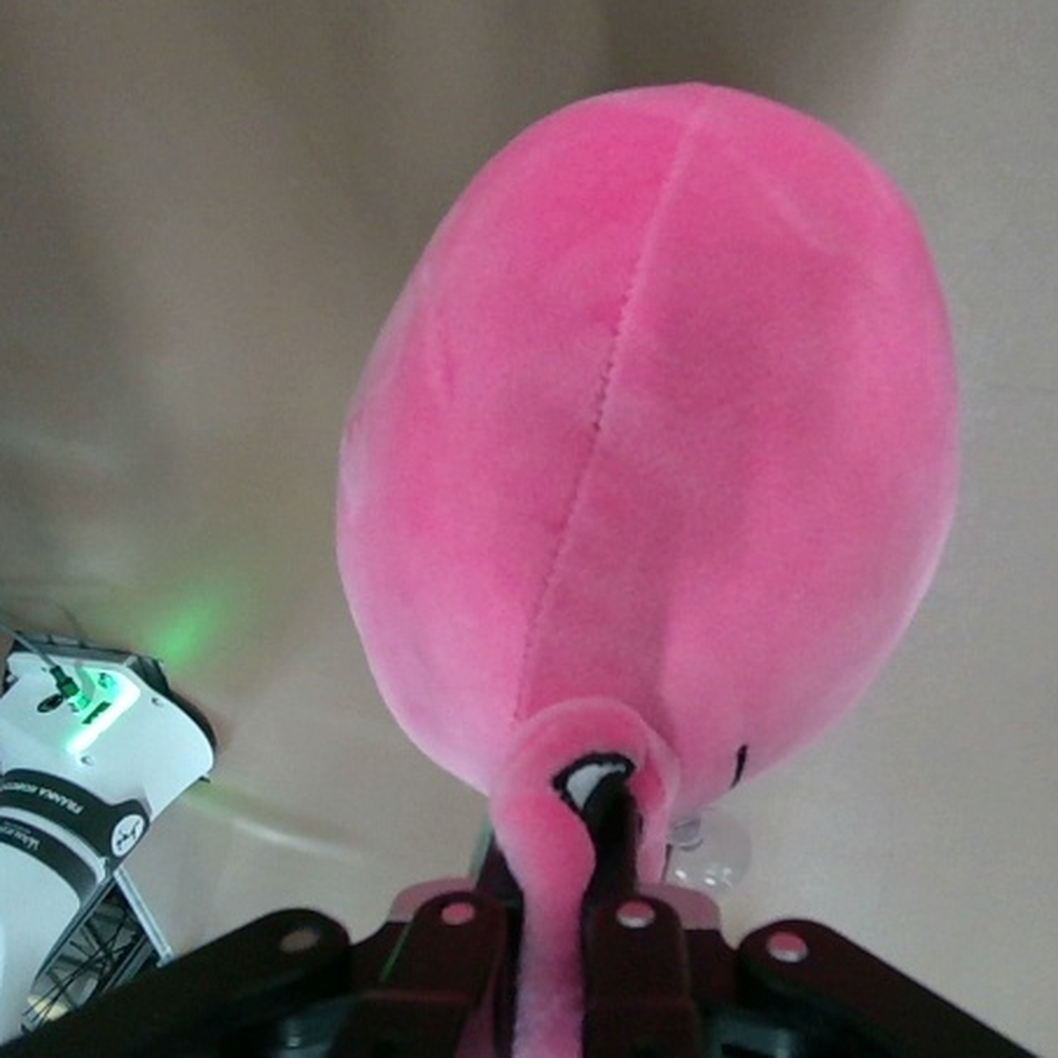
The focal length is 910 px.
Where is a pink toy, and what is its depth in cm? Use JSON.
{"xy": [648, 465], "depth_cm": 17.2}
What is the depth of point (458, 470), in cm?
17.5
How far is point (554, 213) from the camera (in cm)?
18.2
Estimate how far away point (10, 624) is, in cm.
88.2
